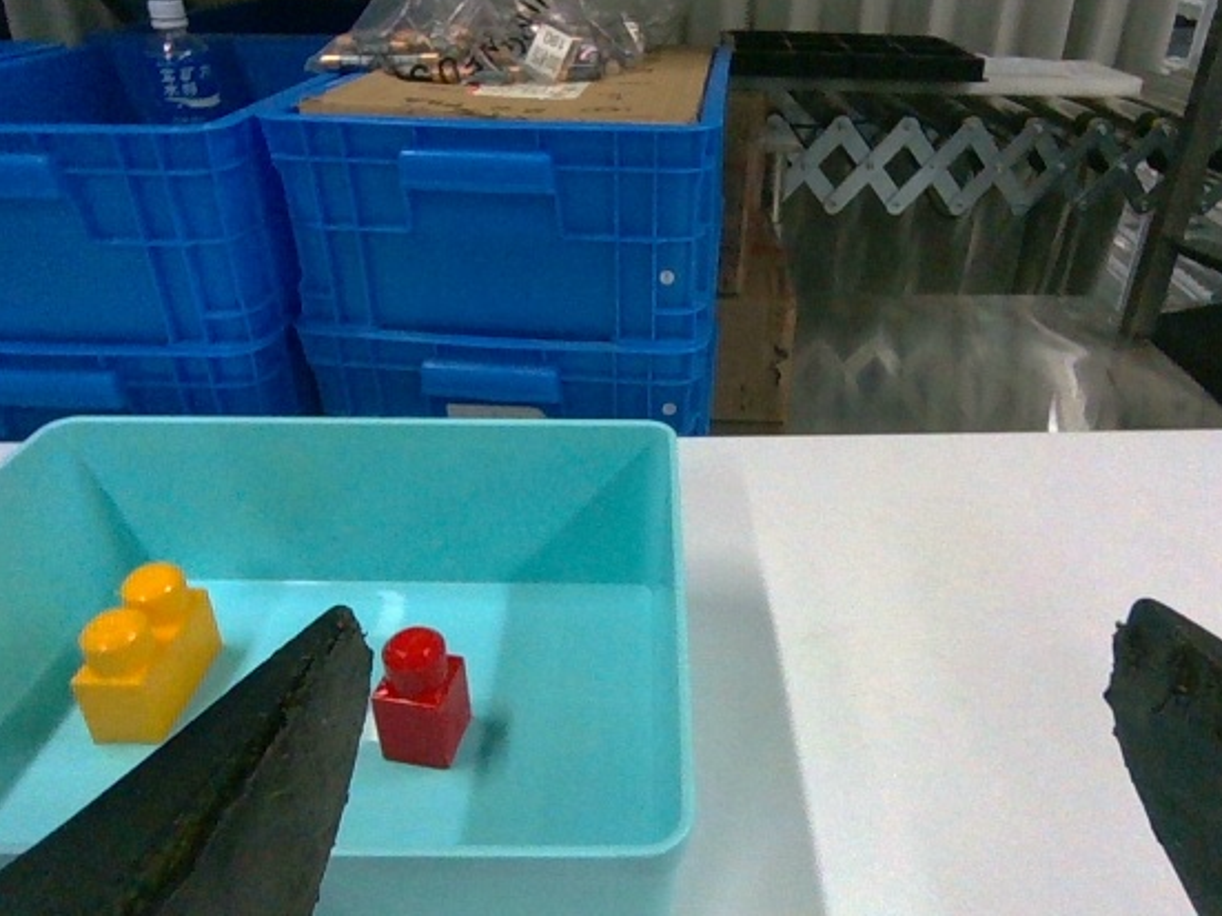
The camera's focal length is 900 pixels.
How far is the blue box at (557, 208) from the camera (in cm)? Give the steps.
True size ≈ 30.6 cm
Edge pixels: (297, 231), (719, 194)
Apparent size = √((719 - 297)² + (231 - 194)²) = 424 px
Depth = focal length × true size / apparent size = 900 × 30.6 / 424 = 65.0 cm
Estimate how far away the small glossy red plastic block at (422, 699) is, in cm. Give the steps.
True size ≈ 6.0 cm
Edge pixels: (422, 628), (422, 764)
Apparent size = 764 - 628 = 136 px
Depth = focal length × true size / apparent size = 900 × 6.0 / 136 = 39.7 cm
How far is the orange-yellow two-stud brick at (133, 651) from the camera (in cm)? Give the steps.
True size ≈ 5.8 cm
Edge pixels: (87, 623), (195, 689)
Apparent size = √((195 - 87)² + (689 - 623)²) = 127 px
Depth = focal length × true size / apparent size = 900 × 5.8 / 127 = 41.1 cm
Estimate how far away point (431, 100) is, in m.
0.71
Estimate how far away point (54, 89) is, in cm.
85.7
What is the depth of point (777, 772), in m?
0.39
